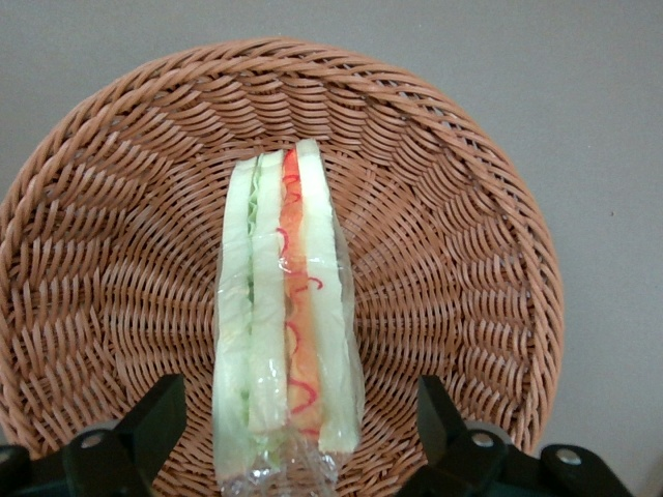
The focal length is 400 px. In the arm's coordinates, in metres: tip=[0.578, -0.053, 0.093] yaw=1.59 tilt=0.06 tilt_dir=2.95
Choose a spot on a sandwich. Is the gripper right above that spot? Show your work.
Sandwich: at (285, 331)
Going straight down, the gripper lands at: (304, 382)
Error right in the picture: about -0.005 m
Error up in the picture: about 0.027 m
Picture right, in the arm's axes = (cos(yaw), sin(yaw)) = (cos(1.59), sin(1.59)) = (-0.019, 1.000)
Picture up, in the arm's axes = (-sin(yaw), cos(yaw)) = (-1.000, -0.019)
Move = error right * picture right + error up * picture up = -0.005 * (-0.019, 1.000) + 0.027 * (-1.000, -0.019) = (-0.027, -0.006) m
New position = tip + move = (0.578, -0.053) + (-0.027, -0.006) = (0.551, -0.059) m
Length of the move = sqrt((-0.027)^2 + (-0.006)^2) = 0.028 m
Lined up (within 0.02 m)? 0.028 >= 0.02, so no
